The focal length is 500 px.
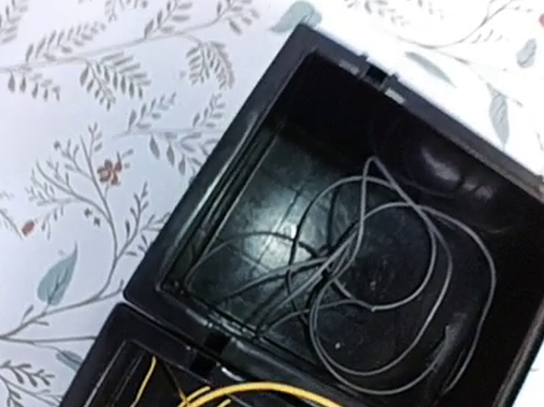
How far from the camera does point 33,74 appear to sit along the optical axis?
0.811 feet

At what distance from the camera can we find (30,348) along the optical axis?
0.22 metres

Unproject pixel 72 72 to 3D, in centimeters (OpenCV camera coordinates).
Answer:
(-10.7, -7.1, 25.0)

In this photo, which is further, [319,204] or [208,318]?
[319,204]

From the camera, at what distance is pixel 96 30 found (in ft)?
0.84

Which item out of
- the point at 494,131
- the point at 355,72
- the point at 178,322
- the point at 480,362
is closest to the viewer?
the point at 178,322

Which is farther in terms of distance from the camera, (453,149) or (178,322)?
(453,149)

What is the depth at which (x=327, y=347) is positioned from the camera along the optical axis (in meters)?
0.23

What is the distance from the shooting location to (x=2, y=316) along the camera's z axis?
0.22 meters

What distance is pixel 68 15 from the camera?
25.5 centimetres

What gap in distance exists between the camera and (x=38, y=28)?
0.25 metres

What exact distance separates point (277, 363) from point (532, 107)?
0.23 metres

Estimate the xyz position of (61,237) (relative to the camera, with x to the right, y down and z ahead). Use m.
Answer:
(-0.105, 0.016, 0.234)

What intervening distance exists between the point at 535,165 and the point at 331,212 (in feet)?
0.43

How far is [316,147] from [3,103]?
17.0 cm

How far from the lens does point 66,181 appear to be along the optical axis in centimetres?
23.9

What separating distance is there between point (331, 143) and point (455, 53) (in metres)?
0.10

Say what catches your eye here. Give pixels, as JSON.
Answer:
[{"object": "dark grey cable", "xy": [385, 282]}]
